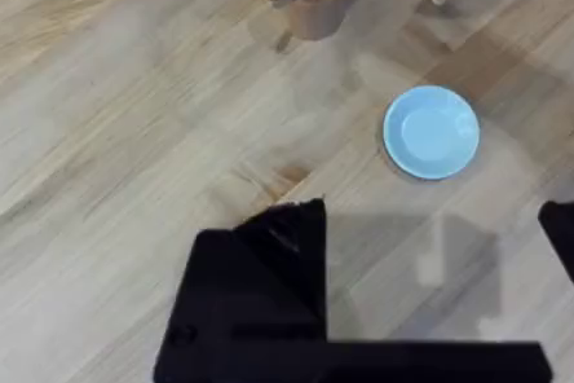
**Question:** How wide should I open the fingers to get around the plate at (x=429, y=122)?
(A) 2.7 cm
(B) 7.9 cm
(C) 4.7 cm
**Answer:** B

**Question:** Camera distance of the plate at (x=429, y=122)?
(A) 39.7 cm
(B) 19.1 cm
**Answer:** A

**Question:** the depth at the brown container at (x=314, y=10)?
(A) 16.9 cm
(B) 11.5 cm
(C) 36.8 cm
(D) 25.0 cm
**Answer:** C

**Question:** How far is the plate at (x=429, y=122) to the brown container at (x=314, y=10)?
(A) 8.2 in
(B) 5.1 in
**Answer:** B

